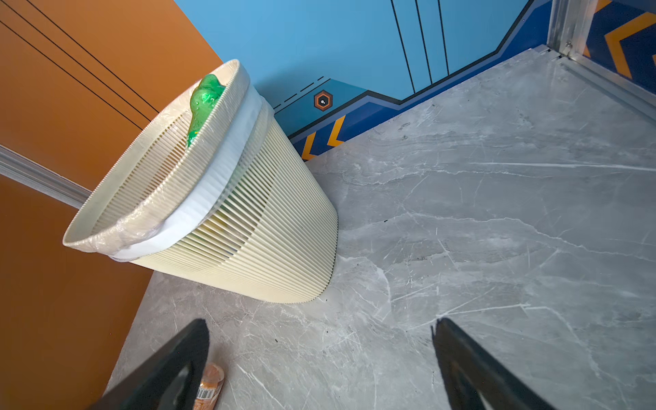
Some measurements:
Question: To grab the yellow-green labelled bottle at [206, 96], should the operator jog the gripper to the right or left, as seen in the camera image?
Answer: Left.

Question: Hit the bin at [217, 212] from its right side, as seen in the image: would it move toward the picture's middle?
Answer: No.

